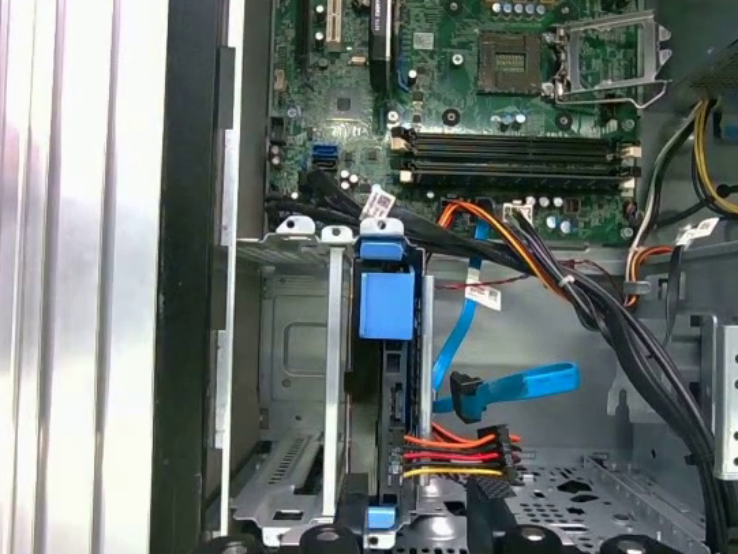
At what distance from the camera does the disk located at x=392, y=407 appear? Round it. Roughly 22 centimetres from the viewpoint.
how far is it the motherboard located at x=498, y=93 to the disk located at x=392, y=407
Round it. They're about 24 centimetres apart.
the surface at x=212, y=3 vs the motherboard located at x=498, y=93, which is further away I think the motherboard located at x=498, y=93.
which is deeper the surface at x=695, y=446 or the surface at x=429, y=253 I'd go with the surface at x=429, y=253.
Based on this photo, what's the distance between the surface at x=427, y=118 and the surface at x=550, y=360? Round it. Straight line: 18 centimetres.
